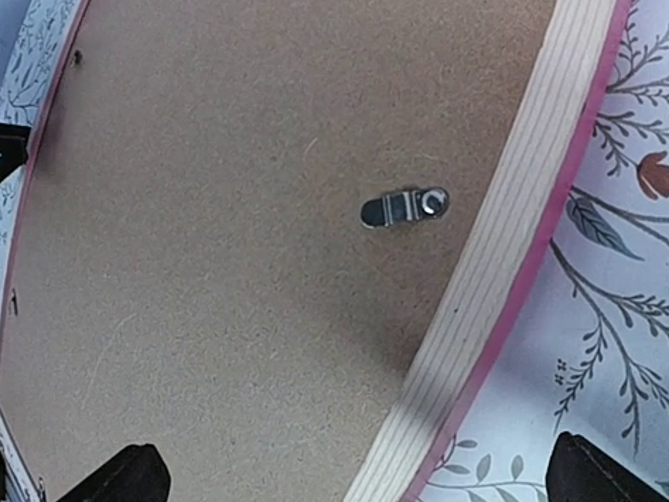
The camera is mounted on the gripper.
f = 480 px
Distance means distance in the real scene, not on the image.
How far do you reckon the spot at [406, 399] is from the spot at [245, 163]? Round it.
Answer:
Best guess: 11 centimeters.
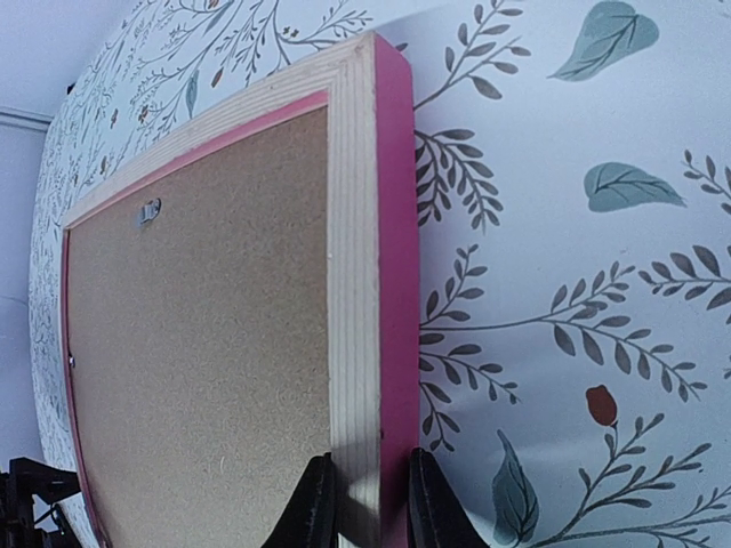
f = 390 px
How far do you reckon the spot at [268, 387] is from the spot at [163, 420]? Round it.
Answer:
Best guess: 8 centimeters.
